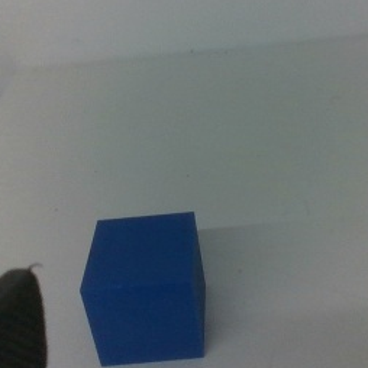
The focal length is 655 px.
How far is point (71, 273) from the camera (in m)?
0.376
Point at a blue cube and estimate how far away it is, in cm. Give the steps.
Position in the image: (145, 287)
Endpoints: (136, 218), (149, 361)
Apparent span = √((149 − 136)² + (361 − 218)²) = 144 px
True span ≈ 6.7 cm
Depth = focal length × true span ÷ apparent span = 655 × 6.7 ÷ 144 = 30.5 cm
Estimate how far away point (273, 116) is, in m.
0.508
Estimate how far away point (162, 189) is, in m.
0.439
